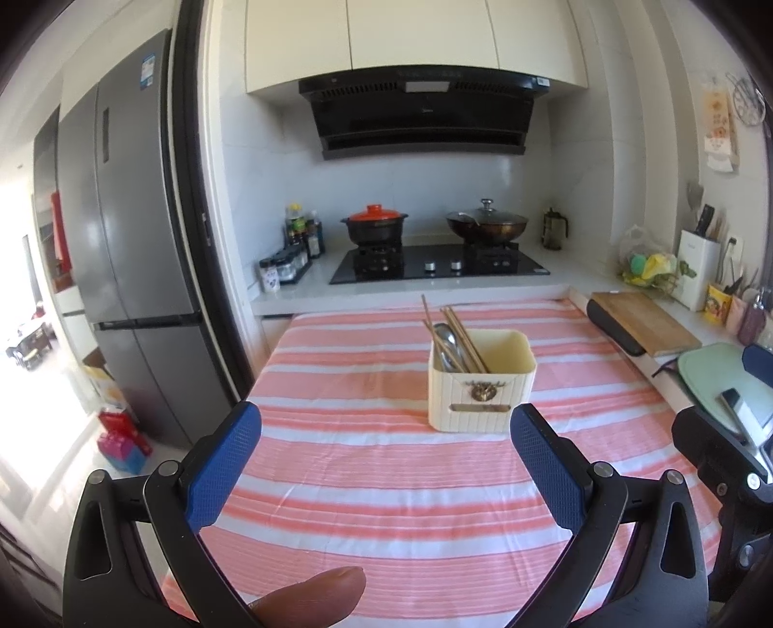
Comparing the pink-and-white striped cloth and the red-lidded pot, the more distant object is the red-lidded pot.
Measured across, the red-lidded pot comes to 20.1 cm.
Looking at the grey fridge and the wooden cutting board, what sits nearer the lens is the wooden cutting board.
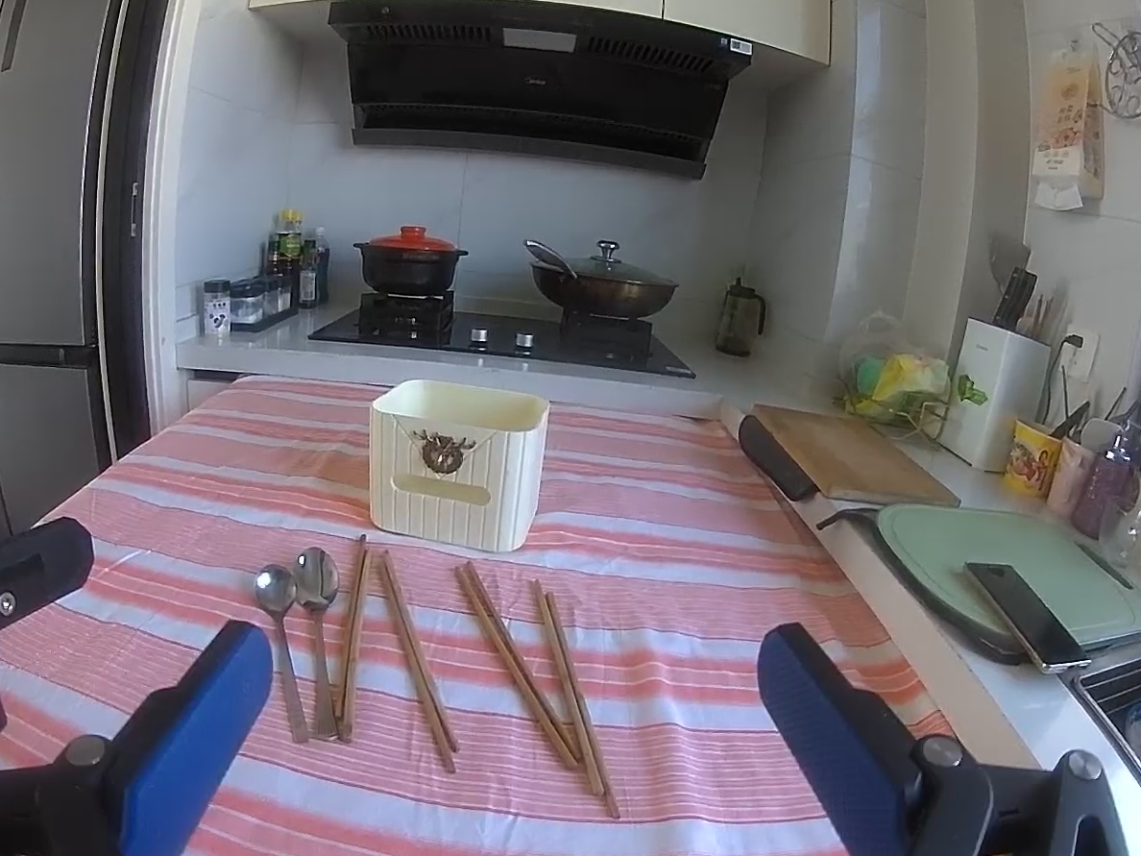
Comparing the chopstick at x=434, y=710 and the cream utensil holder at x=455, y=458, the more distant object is the cream utensil holder.
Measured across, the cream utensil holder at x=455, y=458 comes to 16.5 cm.
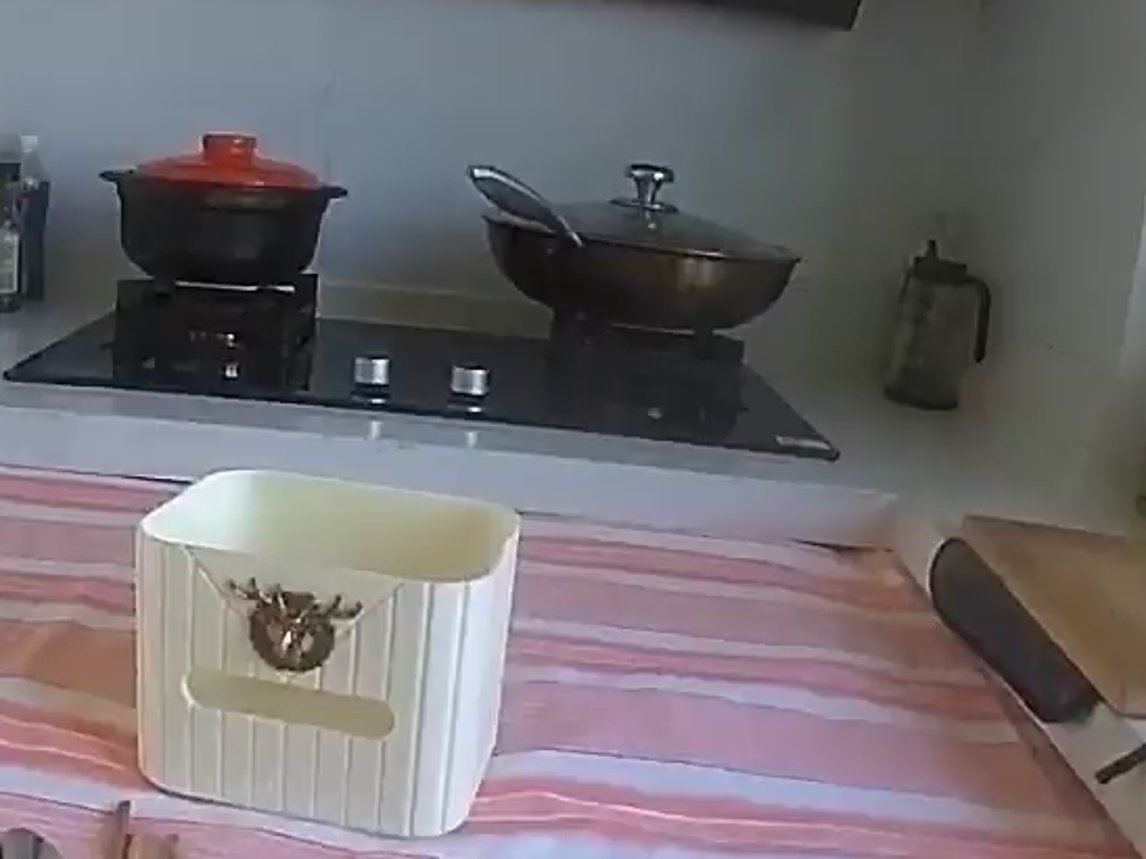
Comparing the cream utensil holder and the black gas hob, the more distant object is the black gas hob.
